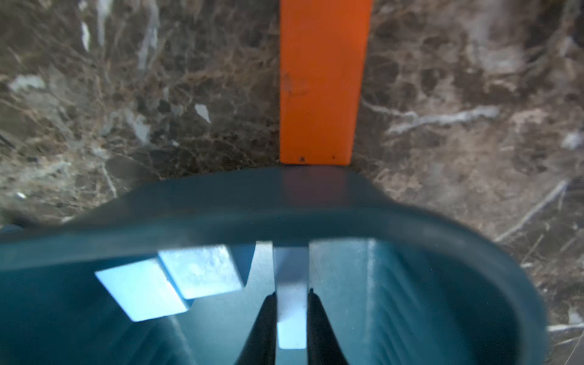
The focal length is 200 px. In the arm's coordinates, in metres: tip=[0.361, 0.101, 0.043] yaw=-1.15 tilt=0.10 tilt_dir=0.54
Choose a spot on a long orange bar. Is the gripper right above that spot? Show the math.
Long orange bar: pixel (322, 79)
Where the gripper would land: (290, 304)
Gap right in the image ≈ 0.010 m
Gap up in the image ≈ 0.090 m
Image right, in the arm's axes = (cos(yaw), sin(yaw)) = (cos(-1.15), sin(-1.15)) = (0.408, -0.913)
Image up, in the arm's axes = (-sin(yaw), cos(yaw)) = (0.913, 0.408)
Move = gap right * image right + gap up * image up = 0.010 * (0.408, -0.913) + 0.090 * (0.913, 0.408) = (0.086, 0.028) m
New position = tip + move = (0.361, 0.101) + (0.086, 0.028) = (0.447, 0.129) m
Length of the move = sqrt(0.086^2 + 0.028^2) = 0.090 m
Lined up (within 0.02 m)? 0.090 >= 0.02, so no
